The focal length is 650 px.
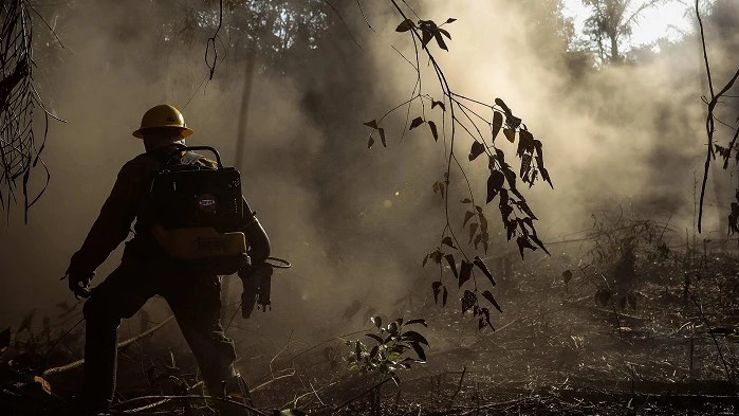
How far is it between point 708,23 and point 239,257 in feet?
73.1

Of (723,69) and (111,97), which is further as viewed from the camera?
(723,69)

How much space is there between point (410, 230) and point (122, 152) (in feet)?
14.9

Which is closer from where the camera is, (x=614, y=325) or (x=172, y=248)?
(x=172, y=248)

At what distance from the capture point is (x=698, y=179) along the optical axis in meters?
17.5

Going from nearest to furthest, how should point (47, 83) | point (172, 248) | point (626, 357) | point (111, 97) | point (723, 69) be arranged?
point (172, 248) → point (626, 357) → point (47, 83) → point (111, 97) → point (723, 69)

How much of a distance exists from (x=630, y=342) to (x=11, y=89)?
174 inches

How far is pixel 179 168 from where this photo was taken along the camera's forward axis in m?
3.37

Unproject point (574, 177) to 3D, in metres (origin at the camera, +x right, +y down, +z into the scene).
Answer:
(4.63, -0.69, 14.23)

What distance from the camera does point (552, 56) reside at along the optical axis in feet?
55.3

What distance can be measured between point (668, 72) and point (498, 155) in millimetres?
29091

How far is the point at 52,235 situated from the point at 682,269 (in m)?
8.00

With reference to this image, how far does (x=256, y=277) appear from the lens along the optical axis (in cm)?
382

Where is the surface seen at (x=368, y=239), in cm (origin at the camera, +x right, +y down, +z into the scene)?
(0, 49, 1016)

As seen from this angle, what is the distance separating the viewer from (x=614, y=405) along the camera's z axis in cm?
341

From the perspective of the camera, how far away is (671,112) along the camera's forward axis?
70.8 feet

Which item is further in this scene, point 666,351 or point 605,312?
point 605,312

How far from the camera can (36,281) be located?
8.70m

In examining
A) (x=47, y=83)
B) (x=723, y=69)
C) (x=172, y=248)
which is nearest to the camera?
(x=172, y=248)

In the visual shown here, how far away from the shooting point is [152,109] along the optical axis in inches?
148

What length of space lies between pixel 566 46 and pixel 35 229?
1456 cm

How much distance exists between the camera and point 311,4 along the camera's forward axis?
612 inches

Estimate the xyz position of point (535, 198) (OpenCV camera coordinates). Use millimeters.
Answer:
(3448, -198, 13158)
